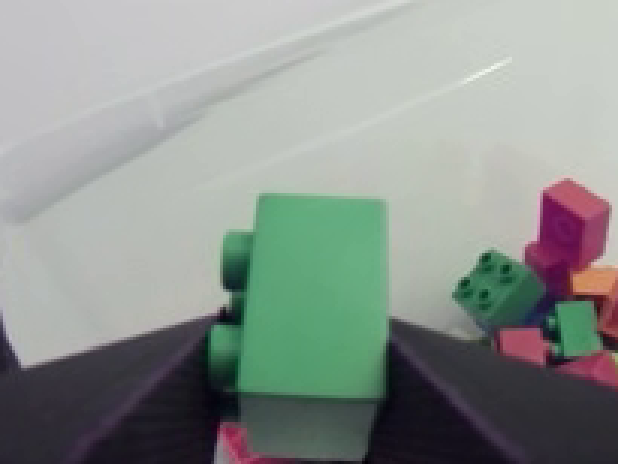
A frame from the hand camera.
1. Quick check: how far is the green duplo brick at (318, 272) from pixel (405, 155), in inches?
About 14.3 inches
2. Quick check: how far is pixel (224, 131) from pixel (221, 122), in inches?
About 0.5 inches
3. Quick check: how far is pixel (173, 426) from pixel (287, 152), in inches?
About 15.7 inches
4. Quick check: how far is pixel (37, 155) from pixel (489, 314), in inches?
About 12.3 inches
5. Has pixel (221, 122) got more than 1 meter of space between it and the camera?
No
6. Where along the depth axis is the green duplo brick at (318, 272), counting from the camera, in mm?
About 96 millimeters
